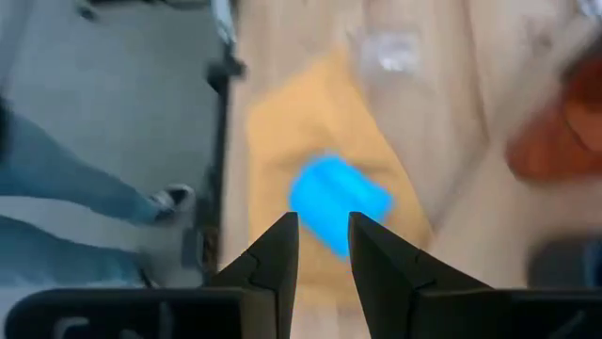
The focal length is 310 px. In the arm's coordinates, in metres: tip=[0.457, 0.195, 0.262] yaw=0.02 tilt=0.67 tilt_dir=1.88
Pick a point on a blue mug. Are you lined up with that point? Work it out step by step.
Blue mug: pixel (340, 200)
Going straight down, the gripper lands at: (357, 248)
Offset right in the picture ≈ -0.010 m
Offset up in the picture ≈ 0.042 m
Picture right, in the arm's axes = (cos(yaw), sin(yaw)) = (cos(0.02), sin(0.02)) = (1.000, 0.020)
Picture up, in the arm's axes = (-sin(yaw), cos(yaw)) = (-0.020, 1.000)
Move = offset right · picture right + offset up · picture up = -0.010 · (1.000, 0.020) + 0.042 · (-0.020, 1.000) = (-0.011, 0.042) m
Goal = tip + move = (0.457, 0.195) + (-0.011, 0.042) = (0.446, 0.237) m
Length of the move = √((-0.011)² + 0.042²) = 0.043 m
Lined up (within 0.02 m)? 0.043 ≥ 0.02, so no
